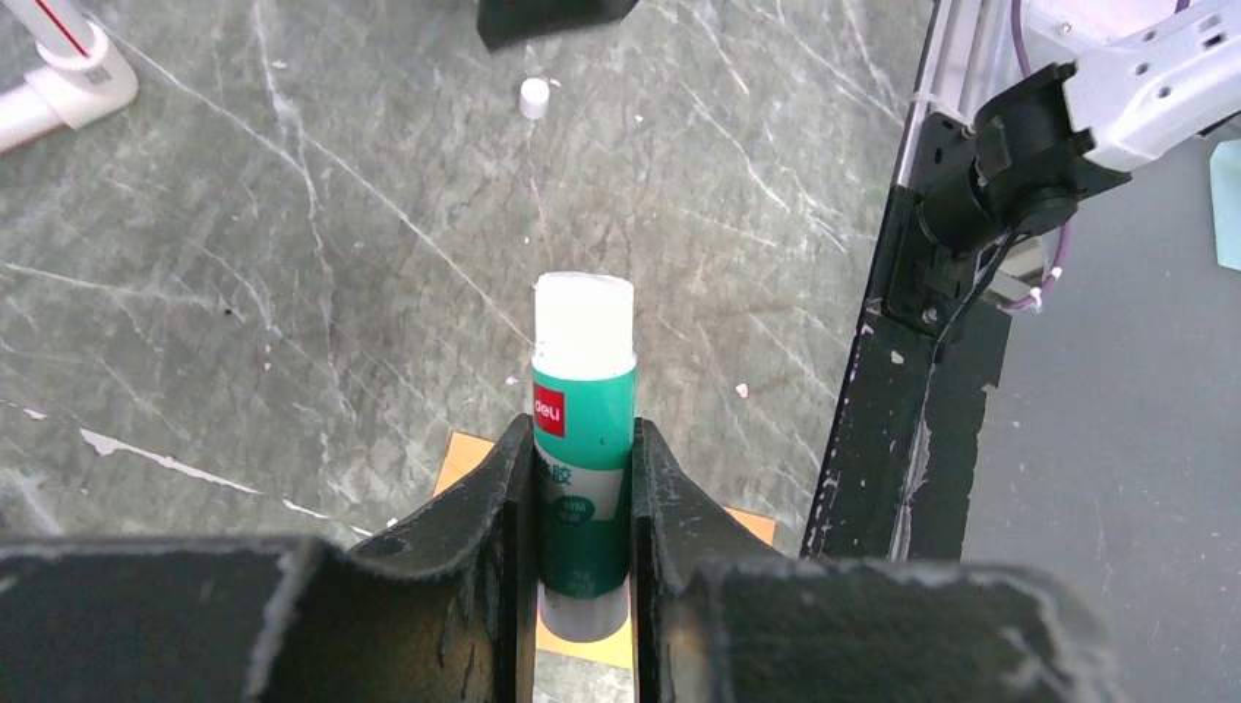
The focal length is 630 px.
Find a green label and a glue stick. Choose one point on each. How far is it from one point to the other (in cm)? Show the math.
Green label: pixel (583, 409), depth ~ 11.1 cm
Glue stick: pixel (583, 300), depth ~ 10.5 cm
Offset across the image ~ 1.8 cm
Depth offset = 11.1 - 10.5 = 0.6 cm
Distance = sqrt(offset across the image**2 + depth offset**2) = sqrt(1.8**2 + 0.6**2) = 1.9 cm
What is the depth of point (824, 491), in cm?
44.2
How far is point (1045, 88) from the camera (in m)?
0.382
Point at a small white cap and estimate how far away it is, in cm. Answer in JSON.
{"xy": [531, 103], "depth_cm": 44.2}
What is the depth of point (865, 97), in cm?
53.8
